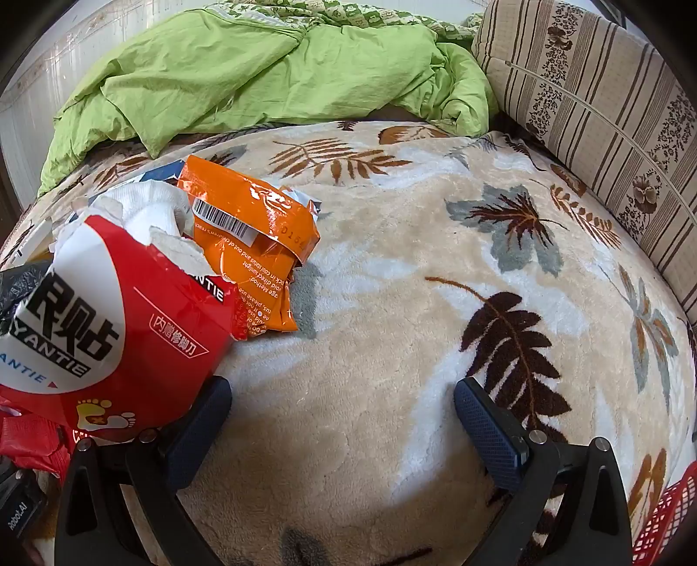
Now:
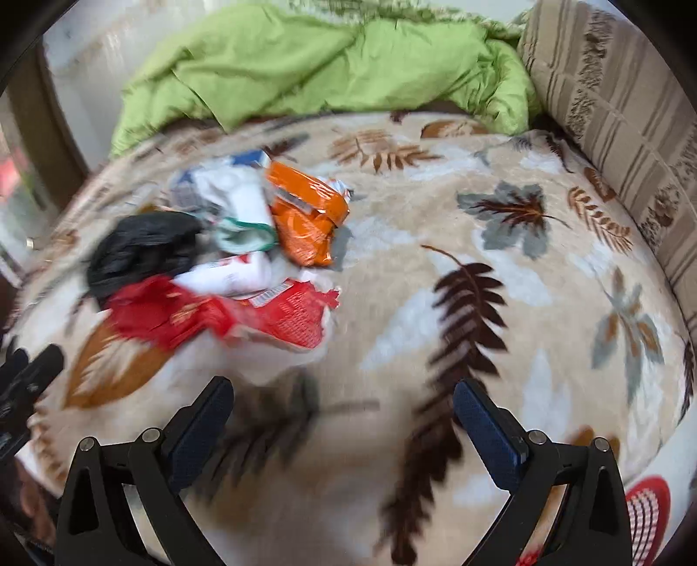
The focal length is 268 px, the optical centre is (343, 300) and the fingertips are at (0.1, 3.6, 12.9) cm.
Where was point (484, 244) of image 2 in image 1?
[499, 264]
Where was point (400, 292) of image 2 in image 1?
[416, 361]
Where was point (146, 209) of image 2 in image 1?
[38, 256]
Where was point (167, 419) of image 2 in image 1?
out of view
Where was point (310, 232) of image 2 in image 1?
[256, 277]
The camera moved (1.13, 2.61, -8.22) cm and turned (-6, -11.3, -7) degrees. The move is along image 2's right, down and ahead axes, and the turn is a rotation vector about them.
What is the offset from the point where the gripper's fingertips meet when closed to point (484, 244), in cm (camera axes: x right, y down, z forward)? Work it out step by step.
In image 1: (499, 264)
Lens distortion: significant, but it mostly cancels in the depth
Corrected for the turn = (499, 264) rotated by (6, 11.3, 7) degrees = (590, 253)
Shift in x = 590 - 484 = 106 px
Pixels from centre = 590 - 343 = 247 px
Depth = (focal length * move right - pixels from centre * move ahead) / shift = (268 * 1.13 - 247 * (-8.22)) / 106 = (302.84 - (-2030.34)) / 106 = 2333.18 / 106 = 22.0 cm
Right of the camera ~ 13.1 cm
Down from the camera ~ -5.2 cm
Offset = (right, down, depth) - fingertips = (13.1, -5.2, 22.0) - (0.1, 3.6, 12.9) = (13.0, -8.8, 9.1) cm
Between the fingers? no
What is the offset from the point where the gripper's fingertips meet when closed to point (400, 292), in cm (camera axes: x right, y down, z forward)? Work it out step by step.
In image 1: (416, 361)
Lens distortion: small
Corrected for the turn = (416, 361) rotated by (6, 11.3, 7) degrees = (468, 348)
Shift in x = 468 - 400 = 68 px
Pixels from centre = 468 - 343 = 125 px
Depth = (focal length * move right - pixels from centre * move ahead) / shift = (268 * 1.13 - 125 * (-8.22)) / 68 = (302.84 - (-1027.5)) / 68 = 1330.34 / 68 = 19.6 cm
Right of the camera = (x - centre x) * depth / focal length = (400 - 343) * 19.6 / 268 = 4.2 cm
Down from the camera = (y - centre y) * depth / focal length = (292 - 300) * 19.6 / 268 = -0.6 cm
Offset = (right, down, depth) - fingertips = (4.2, -0.6, 19.6) - (0.1, 3.6, 12.9) = (4.1, -4.2, 6.7) cm
Between the fingers? no
